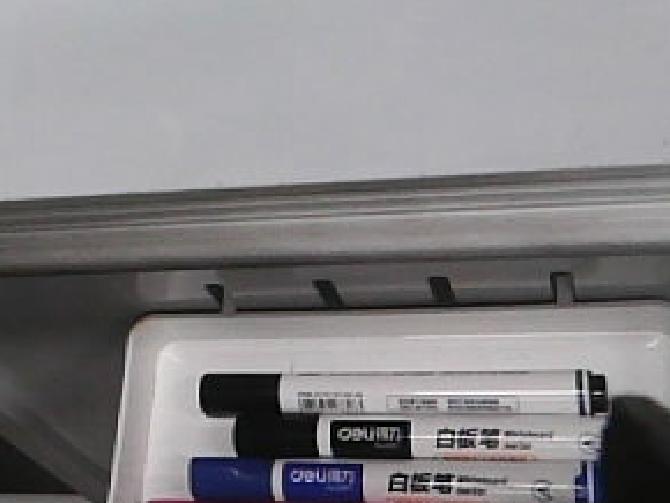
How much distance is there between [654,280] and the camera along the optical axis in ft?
1.230

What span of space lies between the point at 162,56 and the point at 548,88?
0.087 metres

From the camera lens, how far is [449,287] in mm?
392

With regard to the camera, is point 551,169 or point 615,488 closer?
point 615,488

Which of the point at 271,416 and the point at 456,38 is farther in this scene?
the point at 271,416

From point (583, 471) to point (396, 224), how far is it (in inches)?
6.40

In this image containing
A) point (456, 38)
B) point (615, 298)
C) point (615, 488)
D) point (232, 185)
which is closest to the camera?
point (615, 488)

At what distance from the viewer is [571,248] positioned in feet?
0.823

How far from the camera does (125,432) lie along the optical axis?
0.420 metres

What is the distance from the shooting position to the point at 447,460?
1.299 ft

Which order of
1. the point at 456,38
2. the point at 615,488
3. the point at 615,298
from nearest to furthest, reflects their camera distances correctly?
the point at 615,488 → the point at 456,38 → the point at 615,298

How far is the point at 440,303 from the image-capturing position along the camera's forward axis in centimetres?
40.4

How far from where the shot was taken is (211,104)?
259mm

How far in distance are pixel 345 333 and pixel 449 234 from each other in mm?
164

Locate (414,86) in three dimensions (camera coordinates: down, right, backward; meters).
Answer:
(-0.036, 0.017, -0.247)

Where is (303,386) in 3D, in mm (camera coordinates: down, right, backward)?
(49, -11, -413)

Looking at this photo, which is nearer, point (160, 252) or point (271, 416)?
point (160, 252)

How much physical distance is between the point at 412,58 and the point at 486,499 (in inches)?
7.62

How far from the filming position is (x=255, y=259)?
0.268 metres

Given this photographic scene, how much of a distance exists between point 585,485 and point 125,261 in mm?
185

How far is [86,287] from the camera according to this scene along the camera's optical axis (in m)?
0.414

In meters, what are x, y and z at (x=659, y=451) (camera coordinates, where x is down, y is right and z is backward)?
(0.017, 0.028, -0.101)

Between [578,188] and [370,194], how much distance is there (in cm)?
4.5
